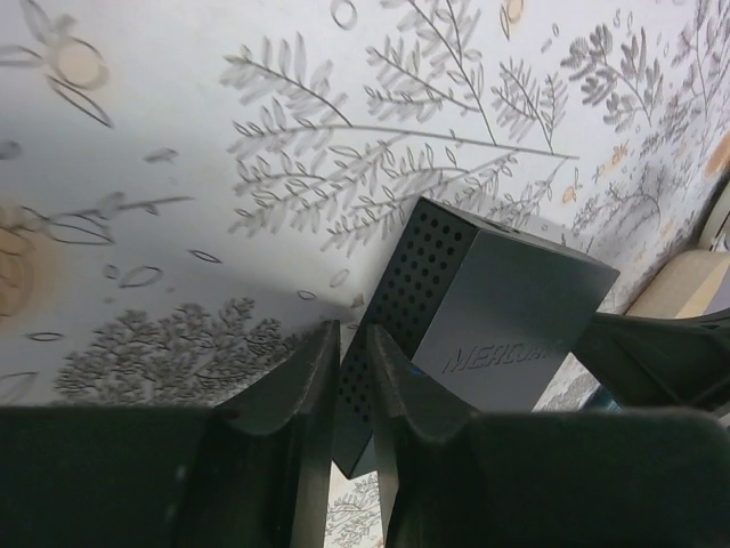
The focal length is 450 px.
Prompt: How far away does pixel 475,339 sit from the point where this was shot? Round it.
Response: 7in.

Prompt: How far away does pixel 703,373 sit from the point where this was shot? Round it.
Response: 9in.

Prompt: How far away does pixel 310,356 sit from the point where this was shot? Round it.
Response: 4in.

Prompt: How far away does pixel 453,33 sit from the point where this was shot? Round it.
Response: 5in.

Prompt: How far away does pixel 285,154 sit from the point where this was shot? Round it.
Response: 4in.

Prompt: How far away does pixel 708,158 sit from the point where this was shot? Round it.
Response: 13in.

